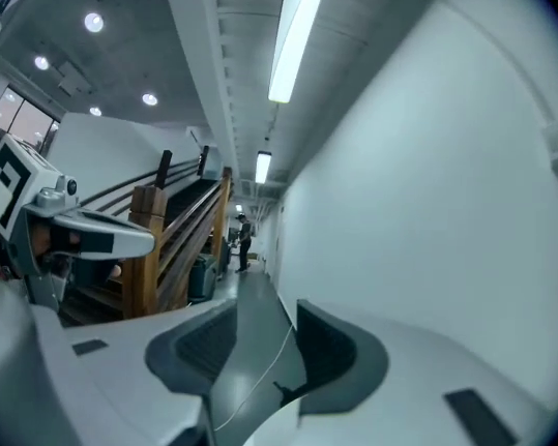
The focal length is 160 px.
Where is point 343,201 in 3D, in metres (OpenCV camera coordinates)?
(0.481, -0.162, 1.128)

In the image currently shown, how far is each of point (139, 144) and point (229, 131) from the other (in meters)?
1.559

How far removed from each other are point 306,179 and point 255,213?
2.601 meters

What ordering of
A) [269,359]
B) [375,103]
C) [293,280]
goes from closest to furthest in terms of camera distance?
[375,103] < [269,359] < [293,280]

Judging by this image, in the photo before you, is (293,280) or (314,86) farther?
(293,280)

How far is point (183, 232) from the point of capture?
4.317 feet

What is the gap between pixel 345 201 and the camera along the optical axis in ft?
3.599

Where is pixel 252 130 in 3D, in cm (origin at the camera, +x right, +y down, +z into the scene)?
(-37.1, -131.7, 202.0)

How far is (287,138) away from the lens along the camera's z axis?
215.9cm

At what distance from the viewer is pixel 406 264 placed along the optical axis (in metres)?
0.547

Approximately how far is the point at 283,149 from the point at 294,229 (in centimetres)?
133.9

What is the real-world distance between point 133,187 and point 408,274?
323.3 centimetres

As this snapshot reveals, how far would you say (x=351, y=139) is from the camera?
104.6 cm

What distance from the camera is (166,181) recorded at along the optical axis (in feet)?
9.291

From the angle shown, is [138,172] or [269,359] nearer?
[269,359]

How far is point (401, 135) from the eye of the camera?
599 millimetres

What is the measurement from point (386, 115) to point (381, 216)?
22.38 inches

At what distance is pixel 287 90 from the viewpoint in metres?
1.008

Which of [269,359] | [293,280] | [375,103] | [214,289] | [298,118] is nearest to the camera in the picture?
[375,103]

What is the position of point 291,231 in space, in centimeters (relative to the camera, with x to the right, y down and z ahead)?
(20.5, 13.7, 256.5)

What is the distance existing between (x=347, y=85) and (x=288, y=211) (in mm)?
2221

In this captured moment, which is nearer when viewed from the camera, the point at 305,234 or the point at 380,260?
the point at 380,260

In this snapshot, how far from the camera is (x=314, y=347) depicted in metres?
0.077
